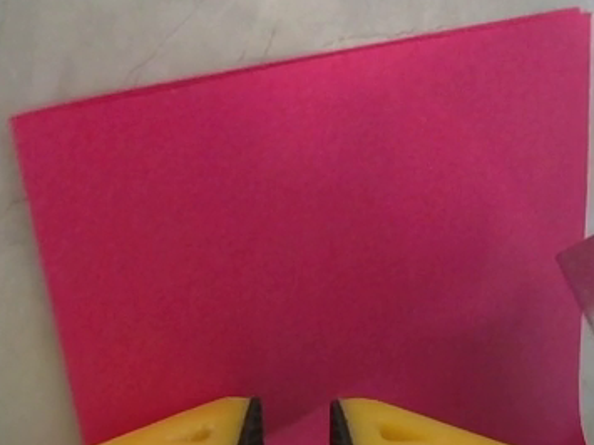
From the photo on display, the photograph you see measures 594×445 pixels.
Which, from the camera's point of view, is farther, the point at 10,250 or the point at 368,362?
the point at 368,362

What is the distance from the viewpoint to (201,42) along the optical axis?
0.257ft

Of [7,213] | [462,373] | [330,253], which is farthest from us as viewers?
[462,373]

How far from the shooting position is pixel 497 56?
0.102 meters

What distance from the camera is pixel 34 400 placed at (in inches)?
3.12

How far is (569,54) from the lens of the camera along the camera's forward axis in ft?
0.364

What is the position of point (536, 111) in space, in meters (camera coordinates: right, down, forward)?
(0.040, -0.019, 0.110)

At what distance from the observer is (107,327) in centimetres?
8.0

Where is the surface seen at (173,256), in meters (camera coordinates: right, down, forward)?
(-0.015, 0.004, 0.082)

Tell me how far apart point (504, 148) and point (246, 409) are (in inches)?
2.31

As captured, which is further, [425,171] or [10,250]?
[425,171]

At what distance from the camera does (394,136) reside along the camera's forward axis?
0.313 ft

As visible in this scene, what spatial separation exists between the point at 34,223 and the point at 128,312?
16 mm

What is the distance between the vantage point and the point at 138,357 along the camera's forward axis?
0.273 ft

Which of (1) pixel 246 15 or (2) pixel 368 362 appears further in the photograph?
(2) pixel 368 362

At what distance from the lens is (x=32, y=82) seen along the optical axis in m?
0.070

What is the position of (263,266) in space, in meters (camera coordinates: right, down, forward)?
(-0.005, 0.006, 0.089)

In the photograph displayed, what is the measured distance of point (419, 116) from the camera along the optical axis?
0.318 ft

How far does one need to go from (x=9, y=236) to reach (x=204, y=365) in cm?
3.1

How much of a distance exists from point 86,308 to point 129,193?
0.015 meters

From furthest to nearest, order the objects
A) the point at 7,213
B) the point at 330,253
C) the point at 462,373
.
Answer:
the point at 462,373 > the point at 330,253 > the point at 7,213

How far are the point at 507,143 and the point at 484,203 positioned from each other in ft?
0.035

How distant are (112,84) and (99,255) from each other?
0.020 meters
